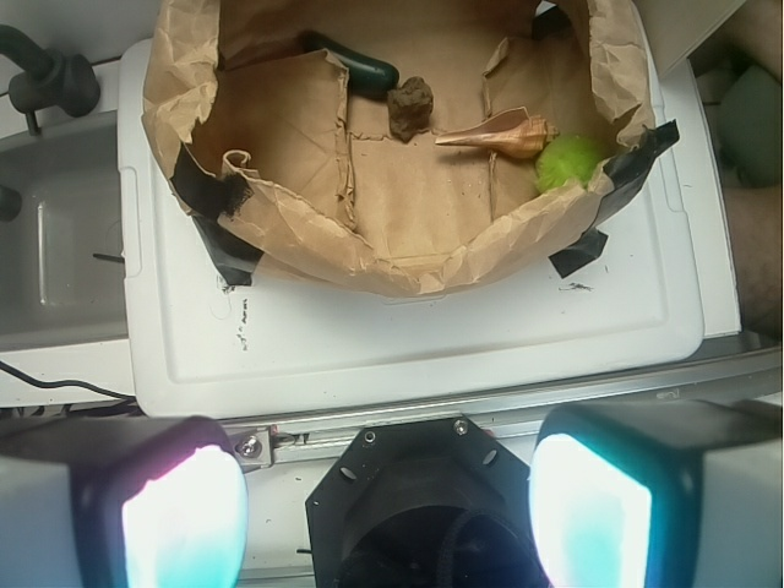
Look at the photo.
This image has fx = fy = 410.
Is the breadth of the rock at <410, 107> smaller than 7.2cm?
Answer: Yes
